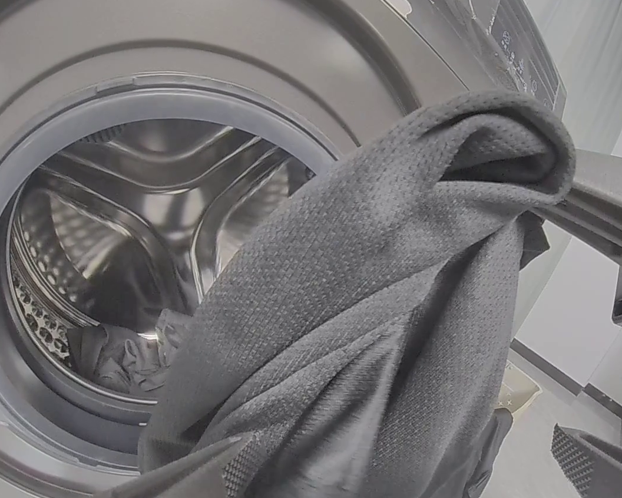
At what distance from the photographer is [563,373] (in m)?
1.681

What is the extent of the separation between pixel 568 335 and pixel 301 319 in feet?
8.538

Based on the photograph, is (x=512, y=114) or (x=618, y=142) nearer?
(x=512, y=114)

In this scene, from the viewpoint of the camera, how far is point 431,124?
6.0 cm

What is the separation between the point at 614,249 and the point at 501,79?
20.7 centimetres

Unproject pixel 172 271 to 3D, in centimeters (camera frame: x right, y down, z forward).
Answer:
(-21.9, 3.2, 48.3)

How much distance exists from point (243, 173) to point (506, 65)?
37.6cm

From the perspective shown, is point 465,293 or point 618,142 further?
point 618,142

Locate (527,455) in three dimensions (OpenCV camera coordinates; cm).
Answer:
(79.5, 81.3, 82.2)

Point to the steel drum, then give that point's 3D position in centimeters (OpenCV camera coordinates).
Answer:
(131, 204), at (-25.6, -6.5, 42.4)

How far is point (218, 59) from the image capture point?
160mm

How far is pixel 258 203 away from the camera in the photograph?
1.661 feet

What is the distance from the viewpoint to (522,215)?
0.082 m

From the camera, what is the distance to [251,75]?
0.170 meters

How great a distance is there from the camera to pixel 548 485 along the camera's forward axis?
2.179ft

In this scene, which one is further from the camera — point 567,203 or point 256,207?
point 256,207

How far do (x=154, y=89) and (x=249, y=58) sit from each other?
5.4 centimetres

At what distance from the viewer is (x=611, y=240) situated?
0.077m
